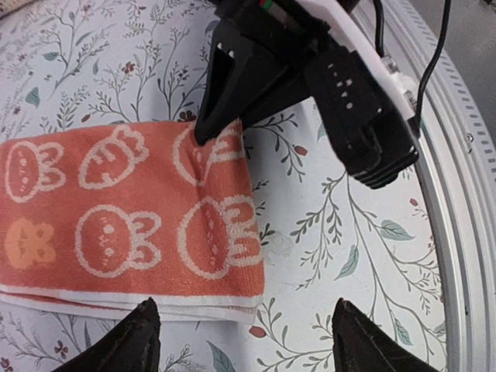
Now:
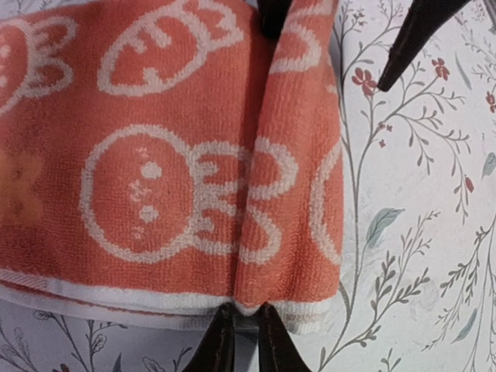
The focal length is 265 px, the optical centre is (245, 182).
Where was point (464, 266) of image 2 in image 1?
[316, 213]
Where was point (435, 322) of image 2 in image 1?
[299, 264]
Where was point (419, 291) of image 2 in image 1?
[267, 242]
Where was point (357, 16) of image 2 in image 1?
[181, 74]
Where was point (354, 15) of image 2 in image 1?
[179, 74]
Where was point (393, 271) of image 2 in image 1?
hidden
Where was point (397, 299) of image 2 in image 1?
hidden
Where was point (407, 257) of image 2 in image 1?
hidden
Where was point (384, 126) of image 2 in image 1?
hidden
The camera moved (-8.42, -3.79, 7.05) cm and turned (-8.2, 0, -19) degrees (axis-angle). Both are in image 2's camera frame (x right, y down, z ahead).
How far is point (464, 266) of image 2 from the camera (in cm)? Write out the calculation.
Match in image 1: (316, 213)
Lens distortion: too large to triangulate
Depth ≈ 11.3 cm
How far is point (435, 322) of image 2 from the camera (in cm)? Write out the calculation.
Match in image 1: (299, 264)
Lens distortion: too large to triangulate
Depth ≈ 10.6 cm
